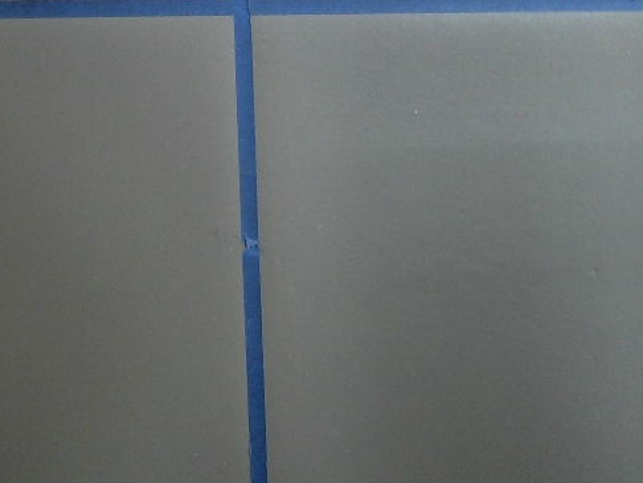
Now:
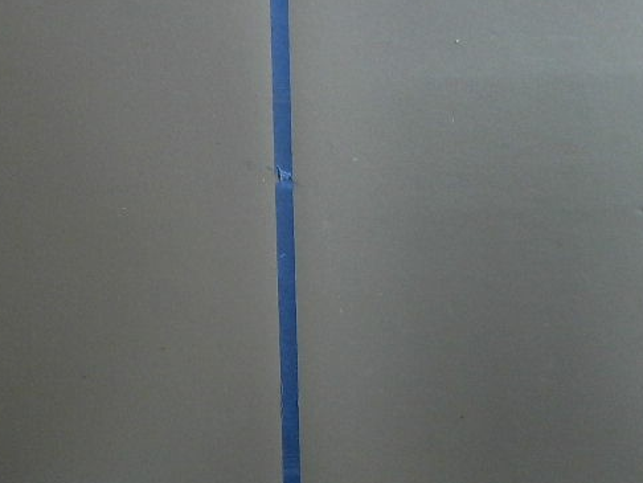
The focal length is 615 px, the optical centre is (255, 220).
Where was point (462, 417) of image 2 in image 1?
[426, 474]
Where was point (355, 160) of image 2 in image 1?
[319, 228]
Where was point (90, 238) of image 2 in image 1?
[62, 307]
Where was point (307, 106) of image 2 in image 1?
[272, 176]
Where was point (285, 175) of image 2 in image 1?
[251, 243]
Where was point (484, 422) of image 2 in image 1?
[448, 479]
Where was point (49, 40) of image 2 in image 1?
[21, 116]
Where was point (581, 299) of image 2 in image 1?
[539, 358]
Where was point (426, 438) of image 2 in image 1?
out of view
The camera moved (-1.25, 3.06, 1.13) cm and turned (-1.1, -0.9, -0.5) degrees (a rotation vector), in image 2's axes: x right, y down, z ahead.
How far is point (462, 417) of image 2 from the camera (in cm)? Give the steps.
In image 1: (426, 474)
Lens distortion: small
With the camera's turn undone = (426, 474) rotated by (1.1, 0.9, 0.5) degrees = (433, 463)
Shift in y = 463 - 417 = 46 px
Pixels from centre = 463 - 220 = 243 px
Depth = (focal length * move down - pixels from centre * move ahead) / shift = (615 * 3.06 - 243 * 1.13) / 46 = (1881.9 - 274.59) / 46 = 1607.31 / 46 = 34.9 cm
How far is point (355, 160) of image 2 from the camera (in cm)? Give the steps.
In image 1: (319, 228)
Lens distortion: small
With the camera's turn undone = (319, 228) rotated by (1.1, 0.9, 0.5) degrees = (329, 217)
Shift in y = 217 - 160 = 57 px
Pixels from centre = 217 - 220 = -3 px
Depth = (focal length * move down - pixels from centre * move ahead) / shift = (615 * 3.06 - (-3) * 1.13) / 57 = (1881.9 - (-3.39)) / 57 = 1885.29 / 57 = 33.1 cm
